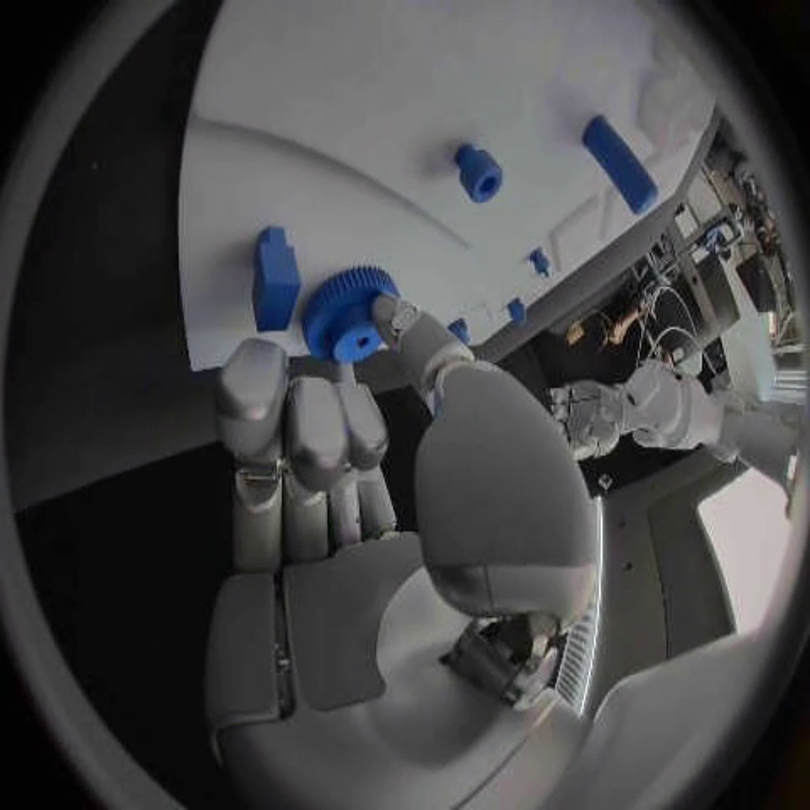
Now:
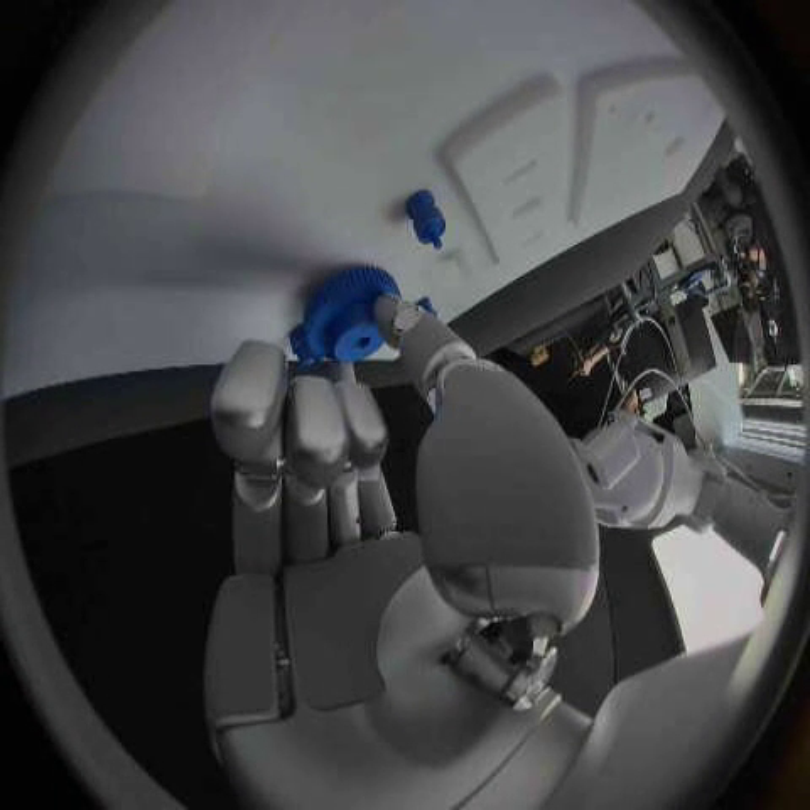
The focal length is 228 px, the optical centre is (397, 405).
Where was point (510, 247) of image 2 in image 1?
[565, 263]
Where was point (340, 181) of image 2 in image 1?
[512, 250]
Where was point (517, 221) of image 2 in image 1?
[571, 251]
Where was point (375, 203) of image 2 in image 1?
[519, 257]
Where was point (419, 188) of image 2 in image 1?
[535, 248]
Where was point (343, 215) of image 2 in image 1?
[506, 263]
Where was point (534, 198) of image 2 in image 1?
[581, 240]
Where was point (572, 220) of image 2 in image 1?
[600, 240]
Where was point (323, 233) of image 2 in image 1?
[495, 271]
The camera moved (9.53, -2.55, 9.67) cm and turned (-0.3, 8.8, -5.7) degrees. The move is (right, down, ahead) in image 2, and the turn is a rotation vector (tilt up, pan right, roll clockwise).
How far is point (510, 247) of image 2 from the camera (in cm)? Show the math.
Match in image 1: (565, 263)
Lens distortion: too large to triangulate
Depth by eye ≈ 13.5 cm
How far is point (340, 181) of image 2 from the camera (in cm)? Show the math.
Match in image 1: (512, 250)
Lens distortion: too large to triangulate
Depth by eye ≈ 6.4 cm
